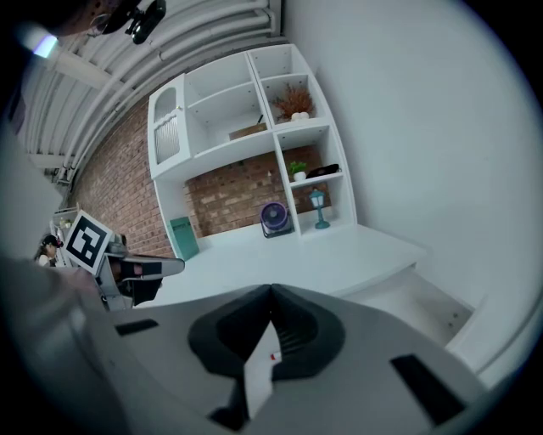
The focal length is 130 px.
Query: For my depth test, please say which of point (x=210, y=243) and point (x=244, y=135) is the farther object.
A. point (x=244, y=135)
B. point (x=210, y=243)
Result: B
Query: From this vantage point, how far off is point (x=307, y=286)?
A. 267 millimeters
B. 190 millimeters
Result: A
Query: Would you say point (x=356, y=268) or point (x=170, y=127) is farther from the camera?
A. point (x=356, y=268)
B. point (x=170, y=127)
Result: B
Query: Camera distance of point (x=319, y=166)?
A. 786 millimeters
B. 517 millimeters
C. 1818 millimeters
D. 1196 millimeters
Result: A
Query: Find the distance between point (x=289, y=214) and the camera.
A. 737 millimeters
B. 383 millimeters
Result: A
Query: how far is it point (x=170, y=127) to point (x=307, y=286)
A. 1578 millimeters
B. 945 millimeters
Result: B
